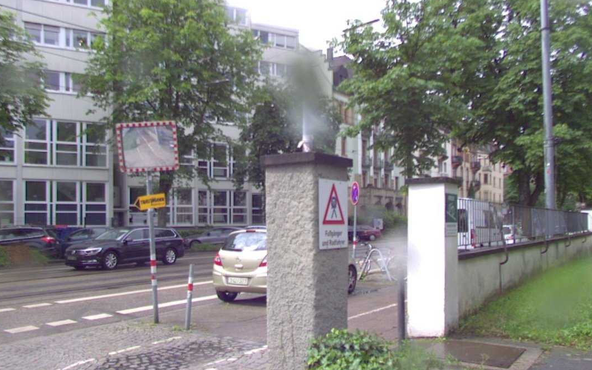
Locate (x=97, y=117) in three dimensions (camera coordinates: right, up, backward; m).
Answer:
(-12.82, 4.24, -35.36)

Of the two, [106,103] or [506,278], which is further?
[106,103]

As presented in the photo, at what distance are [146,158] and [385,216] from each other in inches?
1170

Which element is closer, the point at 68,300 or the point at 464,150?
the point at 68,300

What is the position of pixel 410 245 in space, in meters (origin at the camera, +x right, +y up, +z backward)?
(1.38, -0.71, -6.78)

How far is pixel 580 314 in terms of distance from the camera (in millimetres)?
7611

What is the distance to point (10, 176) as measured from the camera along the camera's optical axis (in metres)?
32.5

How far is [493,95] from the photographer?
1130 inches

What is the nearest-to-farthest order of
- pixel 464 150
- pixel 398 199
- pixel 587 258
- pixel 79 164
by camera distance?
pixel 587 258 < pixel 79 164 < pixel 464 150 < pixel 398 199

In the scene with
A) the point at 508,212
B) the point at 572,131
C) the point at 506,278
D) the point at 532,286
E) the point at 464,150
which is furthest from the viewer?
the point at 464,150

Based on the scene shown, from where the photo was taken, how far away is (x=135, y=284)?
1448cm

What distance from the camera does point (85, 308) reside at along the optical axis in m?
10.4

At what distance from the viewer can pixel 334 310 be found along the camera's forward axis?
32.3 feet

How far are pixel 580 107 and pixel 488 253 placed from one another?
25.2m

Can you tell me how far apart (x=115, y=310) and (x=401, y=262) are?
6736mm

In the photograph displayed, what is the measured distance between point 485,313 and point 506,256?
69.0 inches

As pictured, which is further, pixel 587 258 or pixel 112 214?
pixel 112 214

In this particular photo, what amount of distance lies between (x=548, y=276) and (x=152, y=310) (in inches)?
340

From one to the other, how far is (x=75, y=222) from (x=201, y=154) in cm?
2253

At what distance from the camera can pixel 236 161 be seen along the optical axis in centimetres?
4072

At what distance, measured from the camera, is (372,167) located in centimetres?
6700

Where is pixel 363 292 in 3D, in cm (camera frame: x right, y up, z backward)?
(158, -247, -1316)

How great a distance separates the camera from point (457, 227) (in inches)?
271
